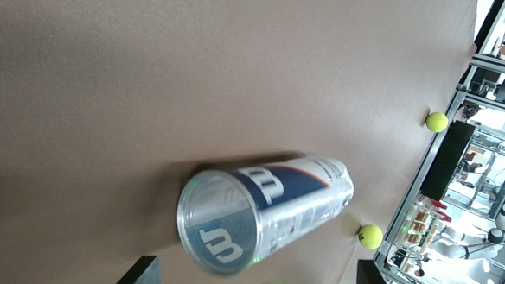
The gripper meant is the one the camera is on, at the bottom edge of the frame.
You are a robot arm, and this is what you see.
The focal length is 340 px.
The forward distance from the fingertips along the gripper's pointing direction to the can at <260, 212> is 75 millimeters.
